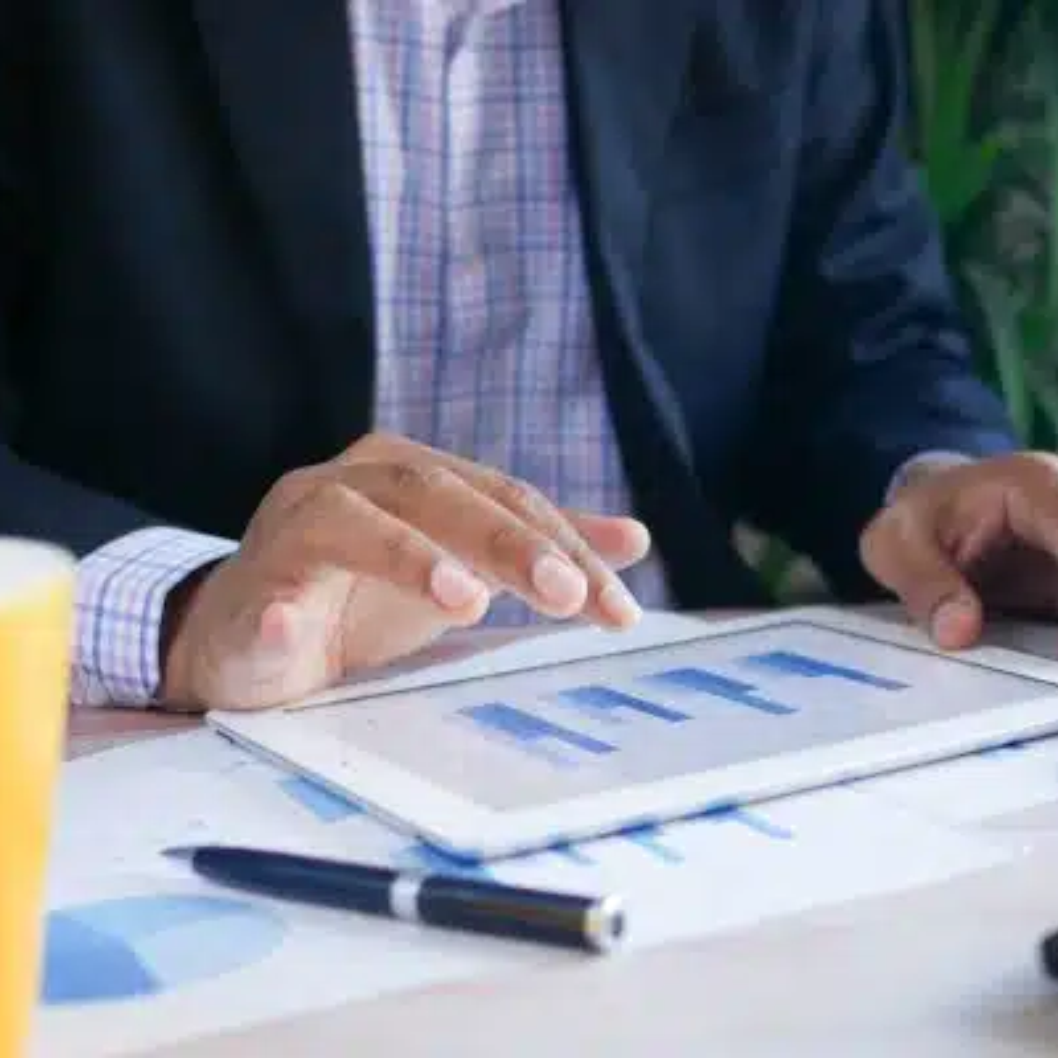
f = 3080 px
Estimate the camera's range to the black pen at pixel column 413, row 895. Give it in cm. Tell me briefly. -> Somewhere near 73.3 centimeters.
Estimate the camera's range to the white tablet computer. Give it in cm. Tell me briefly. -> Somewhere near 88.2 centimeters.
Estimate the camera's range to the shirt cuff at pixel column 130, row 612. Give it in cm. Tell me briefly. -> Somewhere near 95.9 centimeters.
How wide is the black pen at pixel column 413, row 895 from the gripper's point of view in cm? Tell me briefly. -> Roughly 1.2 centimeters.
What is the Euclidean distance between the shirt cuff at pixel column 130, row 612 and the white tablet computer at pixel column 670, row 728 in cm? Answer in a sentence. -> They're about 18.8 centimeters apart.
